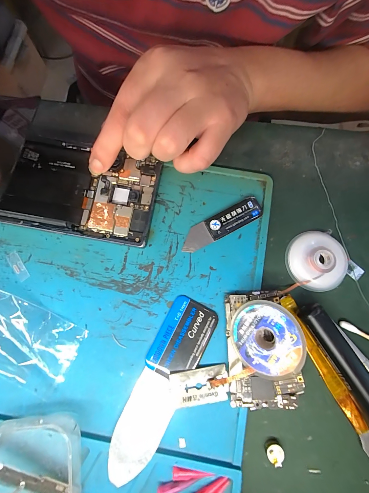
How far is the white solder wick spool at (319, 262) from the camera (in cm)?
16.0
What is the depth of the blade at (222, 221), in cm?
16.7
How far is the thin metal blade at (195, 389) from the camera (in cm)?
14.6
